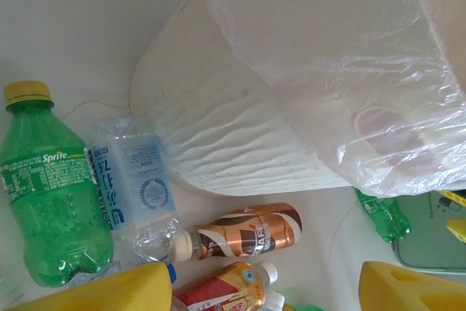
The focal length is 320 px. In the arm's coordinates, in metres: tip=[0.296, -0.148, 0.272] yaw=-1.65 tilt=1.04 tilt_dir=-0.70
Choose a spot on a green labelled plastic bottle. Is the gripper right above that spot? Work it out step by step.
Green labelled plastic bottle: at (51, 189)
Spot straight below the gripper: (72, 273)
Gap right in the picture: about -0.026 m
Gap up in the picture: about 0.058 m
Picture right, in the arm's axes = (cos(yaw), sin(yaw)) = (cos(-1.65), sin(-1.65)) = (-0.079, -0.997)
Picture up, in the arm's axes = (-sin(yaw), cos(yaw)) = (0.997, -0.079)
Move = gap right * picture right + gap up * picture up = -0.026 * (-0.079, -0.997) + 0.058 * (0.997, -0.079) = (0.060, 0.021) m
Target = tip + move = (0.296, -0.148) + (0.060, 0.021) = (0.356, -0.127) m
Distance to move = sqrt(0.060^2 + 0.021^2) = 0.064 m
Lined up (within 0.02 m)? 0.064 >= 0.02, so no
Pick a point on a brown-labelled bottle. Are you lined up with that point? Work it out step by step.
Brown-labelled bottle: at (252, 231)
Spot straight below the gripper: (72, 273)
Gap right in the picture: about 0.176 m
Gap up in the picture: about 0.042 m
Picture right, in the arm's axes = (cos(yaw), sin(yaw)) = (cos(-1.65), sin(-1.65)) = (-0.079, -0.997)
Picture up, in the arm's axes = (-sin(yaw), cos(yaw)) = (0.997, -0.079)
Move = gap right * picture right + gap up * picture up = 0.176 * (-0.079, -0.997) + 0.042 * (0.997, -0.079) = (0.028, -0.179) m
Target = tip + move = (0.296, -0.148) + (0.028, -0.179) = (0.324, -0.327) m
Distance to move = sqrt(0.028^2 + (-0.179)^2) = 0.181 m
Lined up (within 0.02 m)? 0.181 >= 0.02, so no
